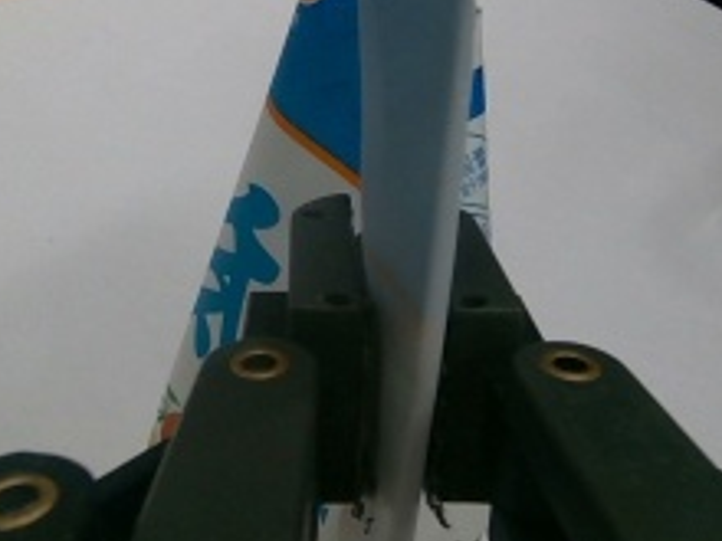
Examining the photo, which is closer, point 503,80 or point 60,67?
point 60,67

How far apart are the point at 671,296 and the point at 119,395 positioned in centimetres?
22.9

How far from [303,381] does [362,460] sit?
0.77 inches

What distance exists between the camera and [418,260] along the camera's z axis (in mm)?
82

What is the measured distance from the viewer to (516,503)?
74mm

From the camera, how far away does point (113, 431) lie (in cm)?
20.6

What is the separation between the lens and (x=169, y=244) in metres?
0.26

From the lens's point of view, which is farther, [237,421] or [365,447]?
[365,447]

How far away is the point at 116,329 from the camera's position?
0.23 metres

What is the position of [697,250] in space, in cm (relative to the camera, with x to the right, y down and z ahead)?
(15.6, -0.9, 33.8)

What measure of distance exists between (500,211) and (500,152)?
44mm

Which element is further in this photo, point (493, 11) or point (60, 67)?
point (493, 11)

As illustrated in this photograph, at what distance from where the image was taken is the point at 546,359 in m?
0.08

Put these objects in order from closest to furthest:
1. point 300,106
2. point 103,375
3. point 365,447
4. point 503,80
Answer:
point 365,447 → point 300,106 → point 103,375 → point 503,80

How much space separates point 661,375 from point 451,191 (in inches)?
9.03

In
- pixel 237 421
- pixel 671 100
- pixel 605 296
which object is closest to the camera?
pixel 237 421

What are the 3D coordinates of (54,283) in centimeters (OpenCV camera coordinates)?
(-10.4, 0.5, 23.6)

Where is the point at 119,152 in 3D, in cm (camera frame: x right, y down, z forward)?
(-9.9, -4.8, 28.7)

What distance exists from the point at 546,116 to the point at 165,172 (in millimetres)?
209

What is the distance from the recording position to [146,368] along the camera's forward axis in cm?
22.3

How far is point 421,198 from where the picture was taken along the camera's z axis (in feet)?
0.26

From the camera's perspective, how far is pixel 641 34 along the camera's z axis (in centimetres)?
48.7
